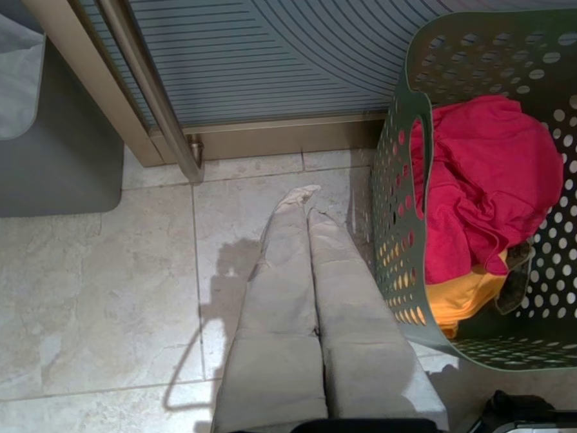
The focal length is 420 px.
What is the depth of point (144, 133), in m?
0.58
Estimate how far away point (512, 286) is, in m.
0.64
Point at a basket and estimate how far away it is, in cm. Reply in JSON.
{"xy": [566, 60], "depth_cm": 51.9}
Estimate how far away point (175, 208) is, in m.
0.75
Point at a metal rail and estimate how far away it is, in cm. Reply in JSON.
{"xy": [125, 37], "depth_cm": 35.1}
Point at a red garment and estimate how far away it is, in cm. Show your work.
Position in the image: (497, 160)
Endpoints: (492, 273), (498, 96)
Apparent size = √((498 − 492)² + (273 − 96)²) = 177 px
True size ≈ 24.4 cm
Distance = focal length × true size / apparent size = 420 × 24.4 / 177 = 57.9 cm
